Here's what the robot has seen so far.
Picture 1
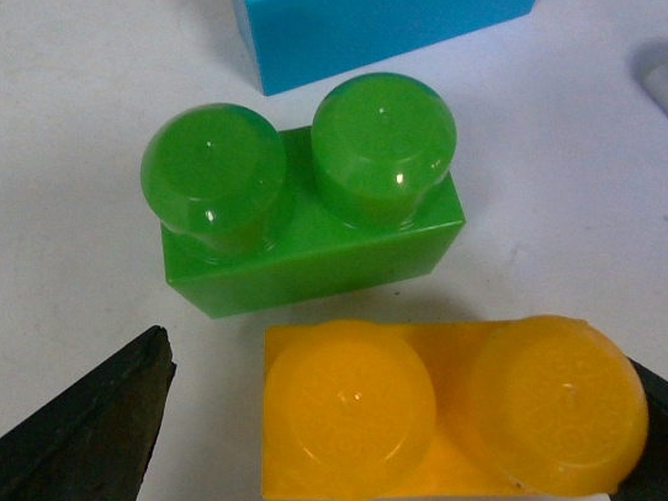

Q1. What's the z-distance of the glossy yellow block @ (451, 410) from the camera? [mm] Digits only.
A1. 83

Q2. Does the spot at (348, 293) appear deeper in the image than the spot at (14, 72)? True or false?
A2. false

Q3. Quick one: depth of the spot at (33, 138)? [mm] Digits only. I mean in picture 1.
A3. 152

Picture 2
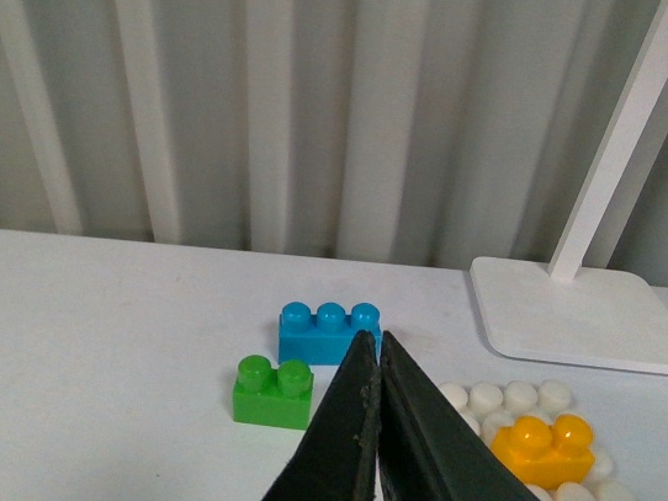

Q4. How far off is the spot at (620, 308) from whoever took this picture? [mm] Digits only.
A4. 572

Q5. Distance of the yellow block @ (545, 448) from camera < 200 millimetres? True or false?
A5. false

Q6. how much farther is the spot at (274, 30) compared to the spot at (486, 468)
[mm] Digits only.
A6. 470

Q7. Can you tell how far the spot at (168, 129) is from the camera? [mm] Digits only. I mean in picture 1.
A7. 86

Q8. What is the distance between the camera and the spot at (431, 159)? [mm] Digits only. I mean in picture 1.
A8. 87

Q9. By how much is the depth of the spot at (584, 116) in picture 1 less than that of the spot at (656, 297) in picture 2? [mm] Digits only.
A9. 441

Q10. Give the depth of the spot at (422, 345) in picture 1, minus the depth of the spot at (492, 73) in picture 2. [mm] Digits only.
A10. -473

